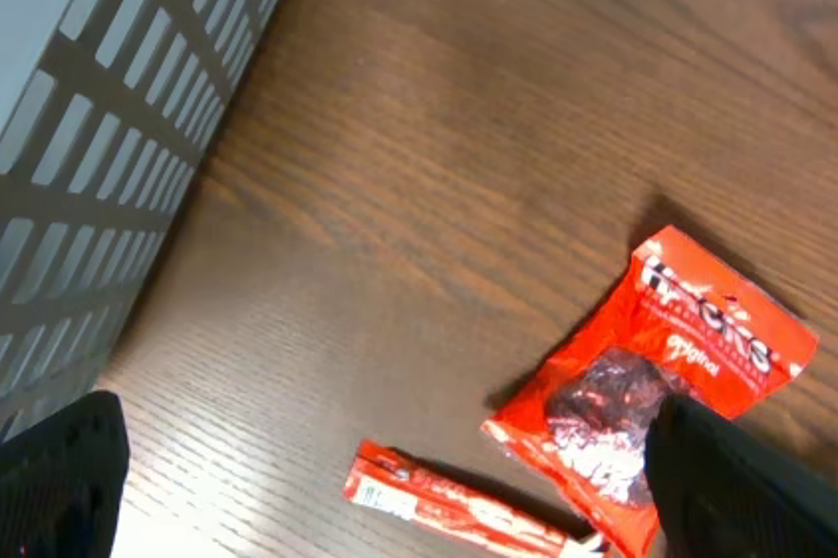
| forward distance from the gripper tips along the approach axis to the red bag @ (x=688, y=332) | 21.2cm |
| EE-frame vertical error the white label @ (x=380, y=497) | Down by 23.3cm |
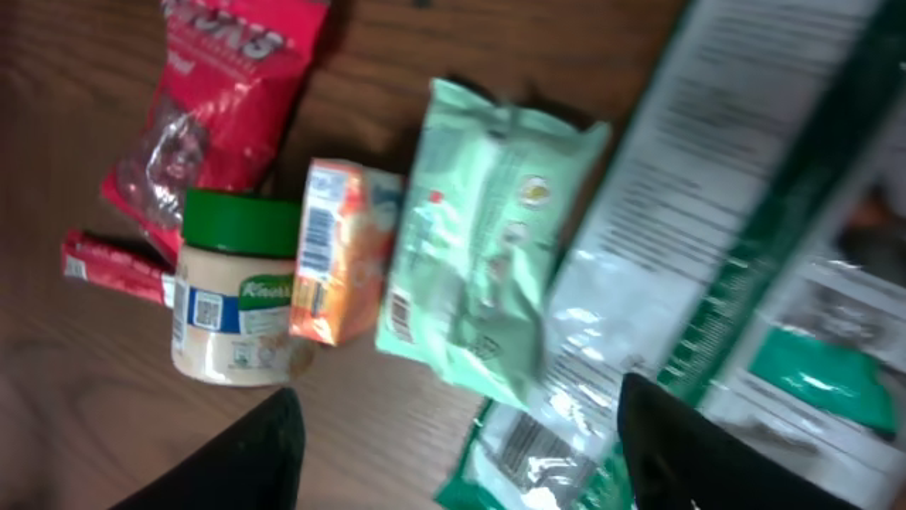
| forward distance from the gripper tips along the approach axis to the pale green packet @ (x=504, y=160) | 11.4cm |
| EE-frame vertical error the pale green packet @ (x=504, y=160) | Up by 2.8cm |
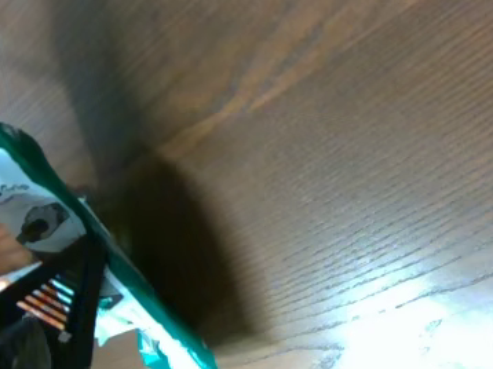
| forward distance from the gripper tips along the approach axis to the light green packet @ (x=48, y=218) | 15.8cm |
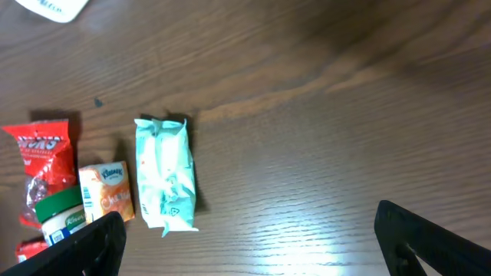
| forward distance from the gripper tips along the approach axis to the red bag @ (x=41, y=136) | 23.6cm |
